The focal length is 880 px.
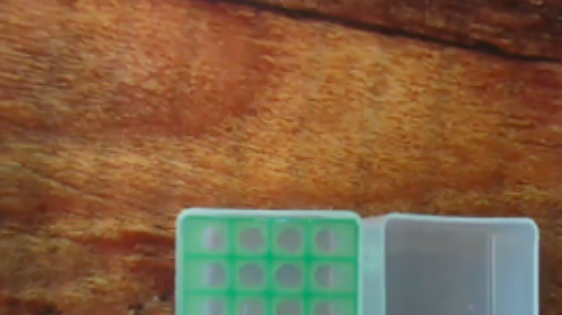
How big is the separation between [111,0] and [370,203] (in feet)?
0.594

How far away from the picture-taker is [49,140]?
476 millimetres

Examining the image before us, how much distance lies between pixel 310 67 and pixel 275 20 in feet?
0.107

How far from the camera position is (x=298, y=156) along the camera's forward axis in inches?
19.00

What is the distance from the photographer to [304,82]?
487 millimetres

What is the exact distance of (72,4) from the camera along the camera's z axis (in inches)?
19.05

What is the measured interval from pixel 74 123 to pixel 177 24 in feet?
0.257

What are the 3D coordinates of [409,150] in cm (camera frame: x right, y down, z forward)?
(7.1, -0.4, 48.9)

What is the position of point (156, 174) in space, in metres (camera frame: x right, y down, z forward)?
(-0.068, 0.009, 0.477)

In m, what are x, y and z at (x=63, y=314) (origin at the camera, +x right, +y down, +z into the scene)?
(-0.117, 0.084, 0.469)

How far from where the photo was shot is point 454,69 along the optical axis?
0.496 m

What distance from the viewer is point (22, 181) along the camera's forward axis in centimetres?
47.4

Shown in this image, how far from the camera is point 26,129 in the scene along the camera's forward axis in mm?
476

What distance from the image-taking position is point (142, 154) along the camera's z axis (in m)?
0.478

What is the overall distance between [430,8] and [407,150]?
8.2cm

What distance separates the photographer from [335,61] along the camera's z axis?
490 mm

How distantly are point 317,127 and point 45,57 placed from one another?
15.4cm
